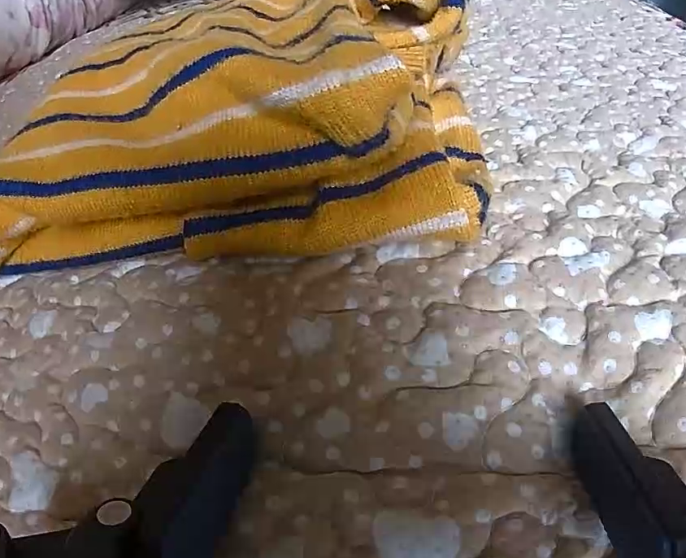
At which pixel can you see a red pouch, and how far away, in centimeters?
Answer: No red pouch visible
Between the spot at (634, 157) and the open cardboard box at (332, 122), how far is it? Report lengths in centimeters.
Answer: Not in the image
